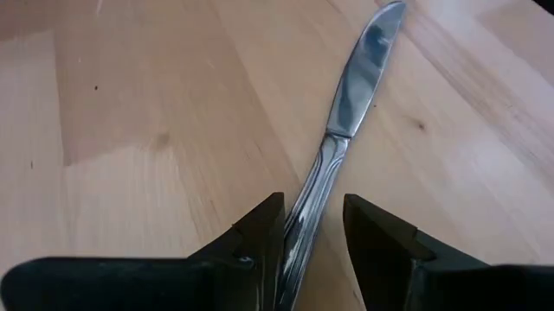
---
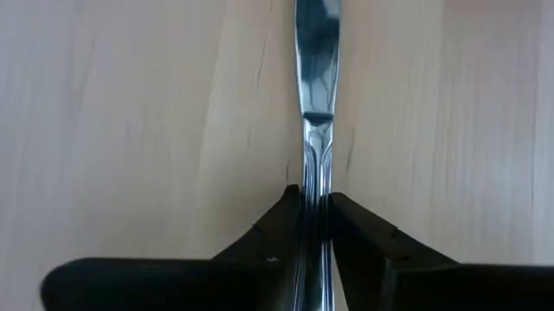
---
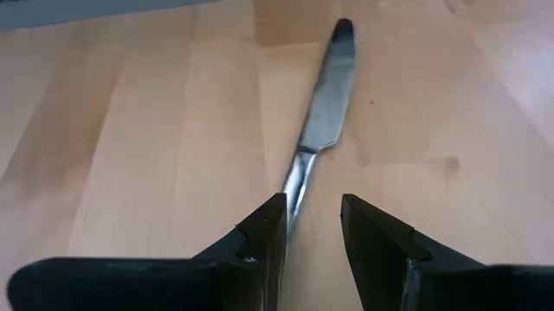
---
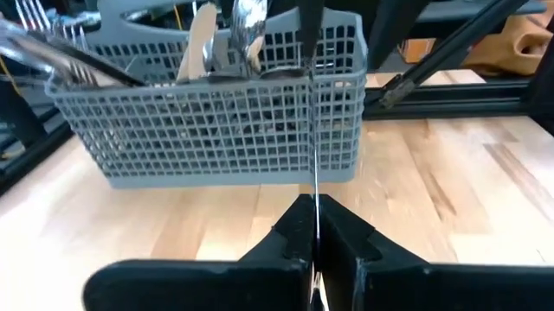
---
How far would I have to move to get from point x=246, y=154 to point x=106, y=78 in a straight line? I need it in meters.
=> Approximately 0.152 m.
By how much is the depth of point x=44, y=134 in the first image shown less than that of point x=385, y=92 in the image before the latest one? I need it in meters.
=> 0.031 m.
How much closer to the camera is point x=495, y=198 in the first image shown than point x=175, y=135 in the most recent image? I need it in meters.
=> 0.187 m.
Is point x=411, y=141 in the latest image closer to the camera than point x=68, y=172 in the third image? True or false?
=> False.
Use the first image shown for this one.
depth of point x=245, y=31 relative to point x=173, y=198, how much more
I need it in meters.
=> Approximately 0.045 m.
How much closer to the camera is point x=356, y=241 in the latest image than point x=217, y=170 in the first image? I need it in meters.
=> 0.055 m.
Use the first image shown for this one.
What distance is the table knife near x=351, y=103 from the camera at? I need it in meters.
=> Approximately 0.133 m.
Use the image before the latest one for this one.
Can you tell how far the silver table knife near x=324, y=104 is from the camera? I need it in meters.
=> Approximately 0.155 m.
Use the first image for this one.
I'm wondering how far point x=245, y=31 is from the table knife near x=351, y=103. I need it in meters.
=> Approximately 0.077 m.
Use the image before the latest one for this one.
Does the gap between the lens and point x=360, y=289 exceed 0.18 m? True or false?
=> False.
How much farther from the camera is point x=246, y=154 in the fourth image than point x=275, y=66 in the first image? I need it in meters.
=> 0.163 m.
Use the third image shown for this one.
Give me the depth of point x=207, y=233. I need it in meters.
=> Approximately 0.125 m.
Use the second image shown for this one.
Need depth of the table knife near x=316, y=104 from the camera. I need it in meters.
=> Approximately 0.093 m.
